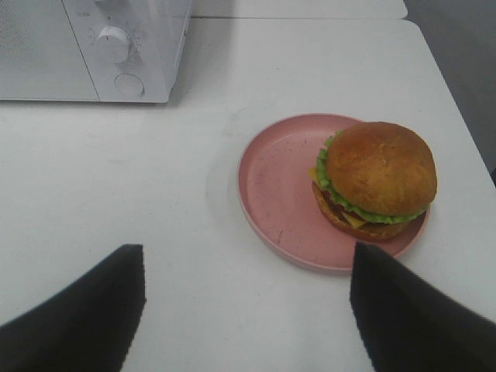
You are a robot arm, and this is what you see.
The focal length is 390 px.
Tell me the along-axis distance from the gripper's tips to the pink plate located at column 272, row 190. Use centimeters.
Approx. 30.6 cm.

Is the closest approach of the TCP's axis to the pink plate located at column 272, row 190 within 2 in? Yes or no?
No.

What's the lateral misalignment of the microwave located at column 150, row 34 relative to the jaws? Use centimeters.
10.3 cm to the left, roughly.

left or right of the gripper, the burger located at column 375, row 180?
Right!

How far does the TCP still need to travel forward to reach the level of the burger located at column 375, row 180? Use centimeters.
About 21.6 cm, forward only.

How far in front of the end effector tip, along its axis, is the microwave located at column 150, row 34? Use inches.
14.7 in in the pointing direction.

